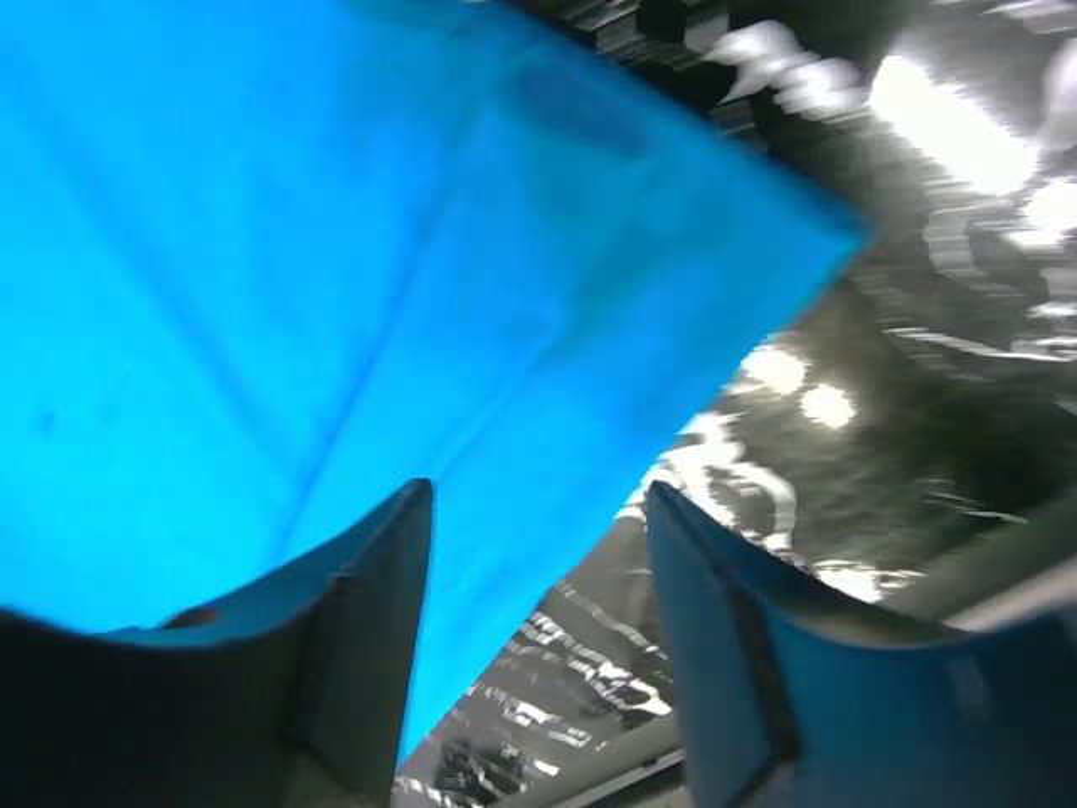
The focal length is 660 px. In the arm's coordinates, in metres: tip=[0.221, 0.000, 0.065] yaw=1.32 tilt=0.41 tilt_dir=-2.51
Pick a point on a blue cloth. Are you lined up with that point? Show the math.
Blue cloth: at (334, 251)
Where the gripper would land: (596, 377)
Offset right in the picture: about -0.080 m
Offset up in the picture: about 0.029 m
Picture right, in the arm's axes = (cos(yaw), sin(yaw)) = (cos(1.32), sin(1.32)) = (0.248, 0.969)
Picture up, in the arm's axes = (-sin(yaw), cos(yaw)) = (-0.969, 0.248)
Move = offset right * picture right + offset up * picture up = -0.080 * (0.248, 0.969) + 0.029 * (-0.969, 0.248) = (-0.048, -0.070) m
New position = tip + move = (0.221, 0.000) + (-0.048, -0.070) = (0.173, -0.070) m
Distance to move = sqrt((-0.048)^2 + (-0.070)^2) = 0.085 m
Lined up (within 0.02 m)? 0.085 >= 0.02, so no
